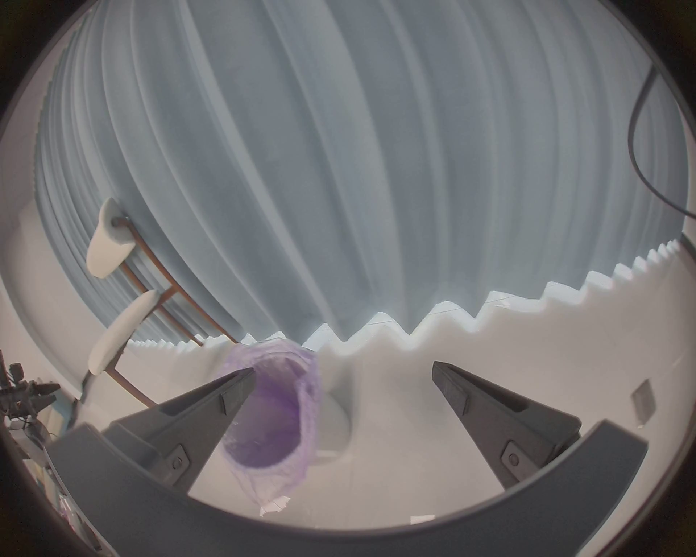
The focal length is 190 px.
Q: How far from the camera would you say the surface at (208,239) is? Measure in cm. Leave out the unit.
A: 48.5
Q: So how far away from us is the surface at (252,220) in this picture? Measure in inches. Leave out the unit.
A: 16.9
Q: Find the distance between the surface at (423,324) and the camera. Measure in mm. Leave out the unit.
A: 573
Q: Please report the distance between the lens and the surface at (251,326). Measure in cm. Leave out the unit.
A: 67.2
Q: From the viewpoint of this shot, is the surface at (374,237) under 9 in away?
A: no
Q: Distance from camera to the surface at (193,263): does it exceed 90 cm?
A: no
